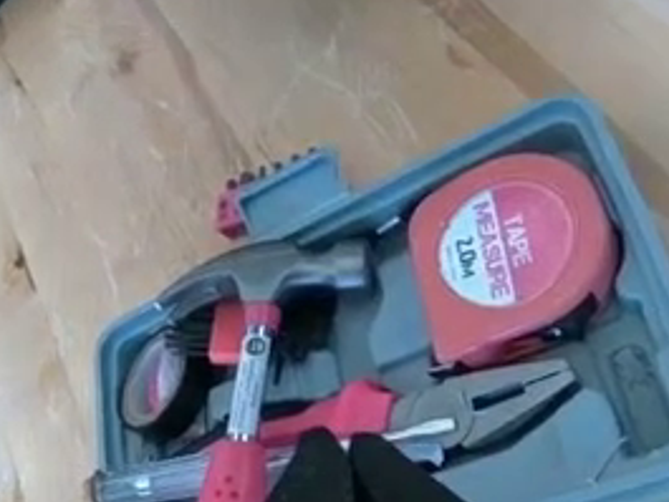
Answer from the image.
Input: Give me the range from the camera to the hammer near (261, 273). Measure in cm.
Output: I'd say 28.2 cm.
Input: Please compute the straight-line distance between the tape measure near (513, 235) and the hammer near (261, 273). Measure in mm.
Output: Somewhere around 86 mm.
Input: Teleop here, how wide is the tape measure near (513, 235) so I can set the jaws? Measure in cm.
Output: 5.7 cm
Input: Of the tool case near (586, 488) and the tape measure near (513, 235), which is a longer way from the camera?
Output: The tape measure is the farther one.
